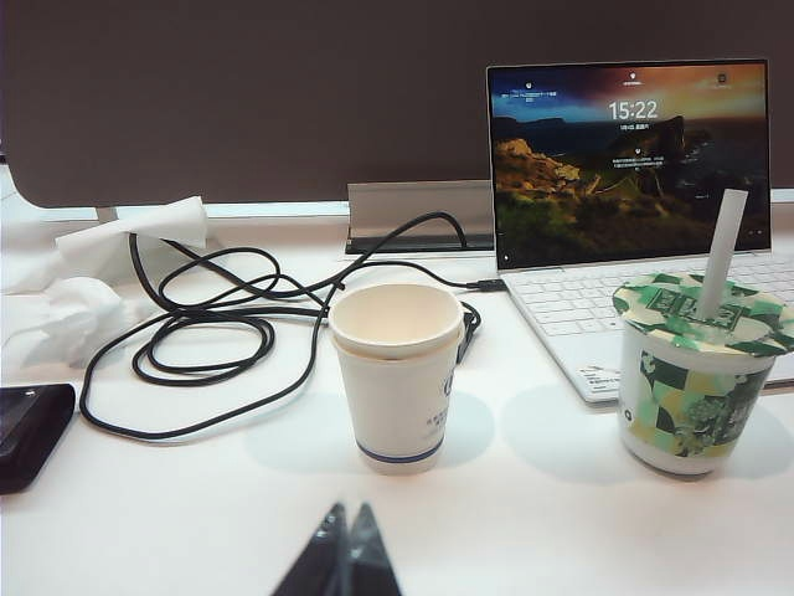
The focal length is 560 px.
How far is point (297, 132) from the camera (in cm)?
68.6
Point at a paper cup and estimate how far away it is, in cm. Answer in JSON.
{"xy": [398, 374], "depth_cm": 28.3}
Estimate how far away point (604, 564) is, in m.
0.273
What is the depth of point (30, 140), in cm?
68.4
